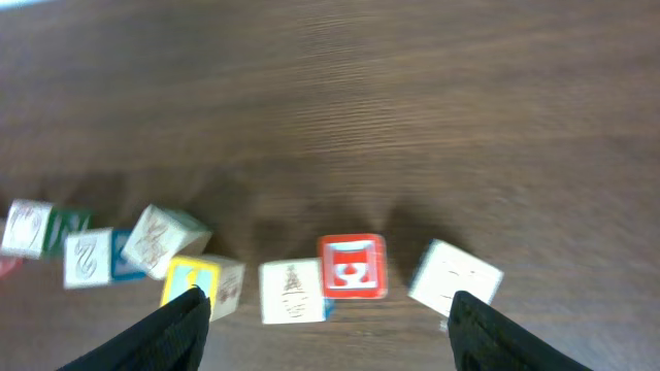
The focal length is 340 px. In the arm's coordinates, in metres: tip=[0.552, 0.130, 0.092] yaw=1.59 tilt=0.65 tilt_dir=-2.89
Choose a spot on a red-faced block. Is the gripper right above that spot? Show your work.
Red-faced block: pixel (354, 268)
Where the gripper would land: (351, 284)
Gap right in the image: about 0.001 m
Gap up in the image: about 0.008 m
Image right, in the arm's axes = (cos(yaw), sin(yaw)) = (cos(1.59), sin(1.59)) = (-0.019, 1.000)
Image up, in the arm's axes = (-sin(yaw), cos(yaw)) = (-1.000, -0.019)
Move = gap right * image right + gap up * image up = 0.001 * (-0.019, 1.000) + 0.008 * (-1.000, -0.019) = (-0.008, 0.001) m
Target = tip + move = (0.552, 0.130) + (-0.008, 0.001) = (0.544, 0.131) m
Length of the move = sqrt((-0.008)^2 + 0.001^2) = 0.008 m
Lined up (within 0.02 m)? 0.008 < 0.02, so yes
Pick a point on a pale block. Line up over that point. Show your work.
Pale block: pixel (452, 272)
Where the gripper would land: (351, 284)
Gap right in the image: about 0.046 m
Gap up in the image: about 0.006 m
Image right, in the arm's axes = (cos(yaw), sin(yaw)) = (cos(1.59), sin(1.59)) = (-0.019, 1.000)
Image up, in the arm's axes = (-sin(yaw), cos(yaw)) = (-1.000, -0.019)
Move = gap right * image right + gap up * image up = 0.046 * (-0.019, 1.000) + 0.006 * (-1.000, -0.019) = (-0.007, 0.046) m
Target = tip + move = (0.552, 0.130) + (-0.007, 0.046) = (0.545, 0.176) m
Length of the move = sqrt((-0.007)^2 + 0.046^2) = 0.047 m
Lined up before the move (within 0.02 m)? 0.047 >= 0.02, so no
